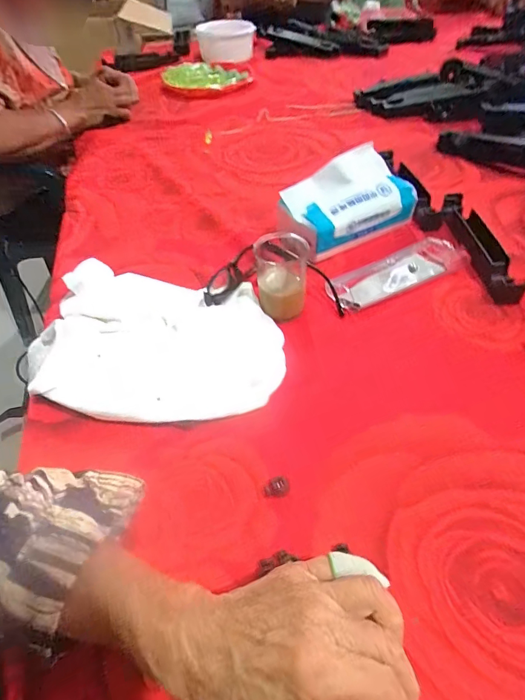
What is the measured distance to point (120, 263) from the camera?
0.532 metres

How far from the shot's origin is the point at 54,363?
36.5 cm

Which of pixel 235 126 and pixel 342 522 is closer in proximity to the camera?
pixel 342 522

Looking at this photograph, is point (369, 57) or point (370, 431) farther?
point (369, 57)

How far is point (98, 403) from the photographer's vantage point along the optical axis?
35.4cm

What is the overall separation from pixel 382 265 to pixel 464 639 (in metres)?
0.348

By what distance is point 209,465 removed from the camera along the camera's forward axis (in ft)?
1.083

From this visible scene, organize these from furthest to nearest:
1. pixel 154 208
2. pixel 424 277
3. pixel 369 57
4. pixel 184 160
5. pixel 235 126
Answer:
pixel 369 57 → pixel 235 126 → pixel 184 160 → pixel 154 208 → pixel 424 277

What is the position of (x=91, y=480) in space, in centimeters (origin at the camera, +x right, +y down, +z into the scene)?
(-12.7, 9.7, 29.9)

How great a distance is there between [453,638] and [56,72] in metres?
1.100

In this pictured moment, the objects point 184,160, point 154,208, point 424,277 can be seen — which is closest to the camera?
point 424,277

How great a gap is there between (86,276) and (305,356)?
246mm

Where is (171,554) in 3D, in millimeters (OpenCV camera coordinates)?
(-65, 147, 289)

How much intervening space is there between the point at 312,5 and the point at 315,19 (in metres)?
0.088

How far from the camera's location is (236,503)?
309mm

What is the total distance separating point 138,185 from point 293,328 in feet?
1.393

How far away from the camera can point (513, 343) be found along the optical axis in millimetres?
391

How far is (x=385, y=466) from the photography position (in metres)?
0.320

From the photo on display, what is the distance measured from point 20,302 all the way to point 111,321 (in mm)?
764

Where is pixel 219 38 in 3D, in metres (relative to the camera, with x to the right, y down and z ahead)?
(-0.113, -0.823, 1.062)

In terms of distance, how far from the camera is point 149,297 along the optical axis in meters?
0.435

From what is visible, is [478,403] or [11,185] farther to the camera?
[11,185]

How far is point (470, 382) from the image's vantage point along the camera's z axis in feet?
1.199
